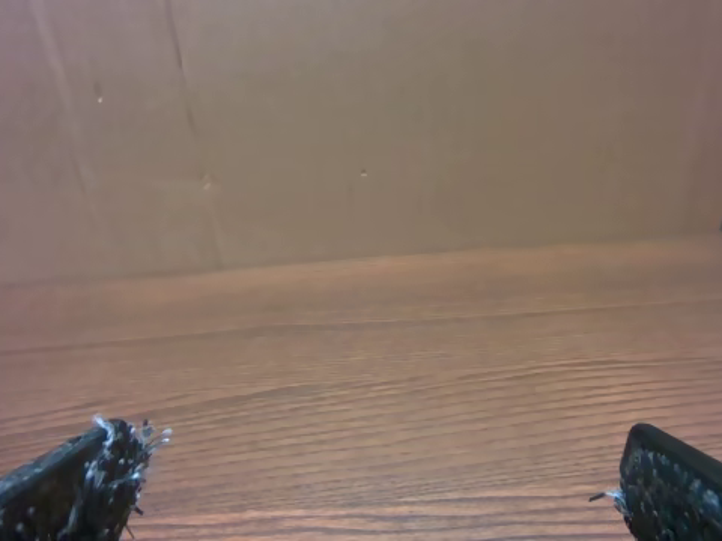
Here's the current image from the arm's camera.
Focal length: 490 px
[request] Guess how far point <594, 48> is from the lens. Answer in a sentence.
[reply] Looking through the camera, point <594, 48> is about 21.1 in away.
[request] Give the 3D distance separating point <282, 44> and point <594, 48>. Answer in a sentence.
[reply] Point <282, 44> and point <594, 48> sit about 13.8 in from each other.
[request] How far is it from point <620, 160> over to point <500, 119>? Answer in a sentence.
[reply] The segment joining point <620, 160> and point <500, 119> has a length of 6.5 in.
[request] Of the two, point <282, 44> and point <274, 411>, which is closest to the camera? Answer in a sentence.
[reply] Between point <282, 44> and point <274, 411>, the one that comes first in depth is point <274, 411>.
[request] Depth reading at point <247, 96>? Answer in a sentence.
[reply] Point <247, 96> has a depth from the camera of 22.1 in.
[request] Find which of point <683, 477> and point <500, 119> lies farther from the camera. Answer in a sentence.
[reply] Of the pair point <683, 477> and point <500, 119>, the one farther out is point <500, 119>.
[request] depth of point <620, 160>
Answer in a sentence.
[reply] The camera is separated from point <620, 160> by 23.2 in.
